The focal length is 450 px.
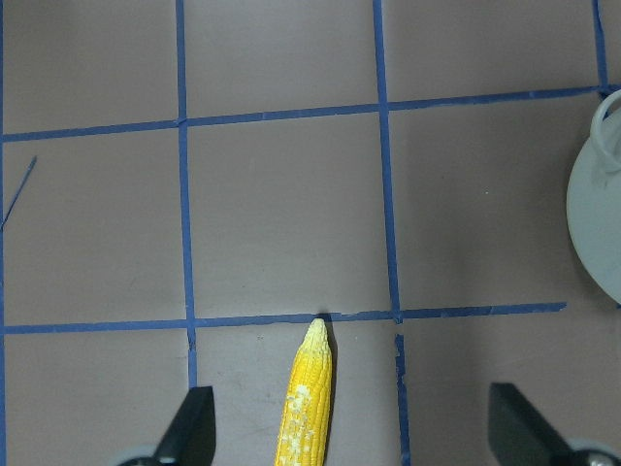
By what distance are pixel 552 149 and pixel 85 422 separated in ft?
2.053

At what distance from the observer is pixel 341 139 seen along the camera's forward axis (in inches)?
20.55

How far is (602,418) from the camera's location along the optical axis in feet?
1.574

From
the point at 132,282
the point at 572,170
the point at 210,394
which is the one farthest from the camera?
the point at 132,282

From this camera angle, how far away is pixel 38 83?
55.9 cm

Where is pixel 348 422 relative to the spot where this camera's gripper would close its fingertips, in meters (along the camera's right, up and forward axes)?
(0.026, -0.156, 0.345)

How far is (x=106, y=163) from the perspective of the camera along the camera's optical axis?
54.6cm

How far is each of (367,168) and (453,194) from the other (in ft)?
0.334

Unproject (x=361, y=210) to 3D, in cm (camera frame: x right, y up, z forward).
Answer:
(5.3, 2.5, 51.6)

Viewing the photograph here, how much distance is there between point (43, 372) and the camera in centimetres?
53.9

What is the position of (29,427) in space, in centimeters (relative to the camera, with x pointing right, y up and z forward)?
(-34.3, -23.5, 53.7)

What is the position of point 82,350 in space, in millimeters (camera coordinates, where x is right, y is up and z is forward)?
(-278, -142, 536)

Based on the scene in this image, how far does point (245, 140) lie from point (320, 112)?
9.4 centimetres

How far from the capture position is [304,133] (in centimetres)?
52.6

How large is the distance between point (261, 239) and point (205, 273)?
0.255 feet

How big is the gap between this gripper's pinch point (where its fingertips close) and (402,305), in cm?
35.7

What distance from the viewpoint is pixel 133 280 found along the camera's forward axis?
0.535 metres

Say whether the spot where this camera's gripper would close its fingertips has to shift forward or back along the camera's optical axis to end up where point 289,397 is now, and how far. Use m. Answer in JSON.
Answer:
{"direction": "forward", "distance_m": 0.317}

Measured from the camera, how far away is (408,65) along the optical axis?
52.0 centimetres

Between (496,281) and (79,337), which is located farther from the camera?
(79,337)

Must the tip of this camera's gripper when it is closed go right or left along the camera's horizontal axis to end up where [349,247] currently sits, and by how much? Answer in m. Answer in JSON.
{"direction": "right", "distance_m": 0.028}

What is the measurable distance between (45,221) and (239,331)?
276 millimetres

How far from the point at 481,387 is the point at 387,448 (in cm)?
12.4

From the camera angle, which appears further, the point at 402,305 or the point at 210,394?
the point at 402,305

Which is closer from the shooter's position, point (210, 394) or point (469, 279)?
point (210, 394)

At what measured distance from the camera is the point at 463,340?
0.498 metres

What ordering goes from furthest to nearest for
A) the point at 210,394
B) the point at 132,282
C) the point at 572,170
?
the point at 132,282, the point at 572,170, the point at 210,394
